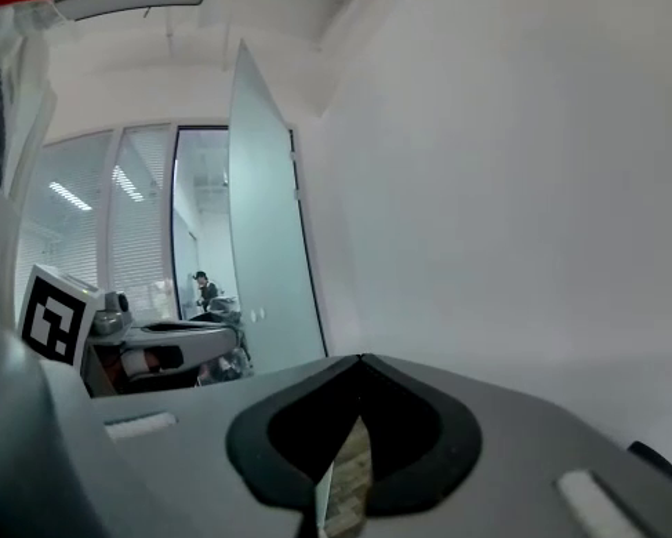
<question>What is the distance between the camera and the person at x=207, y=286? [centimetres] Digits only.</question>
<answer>117</answer>
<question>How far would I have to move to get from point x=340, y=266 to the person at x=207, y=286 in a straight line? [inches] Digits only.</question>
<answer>33</answer>
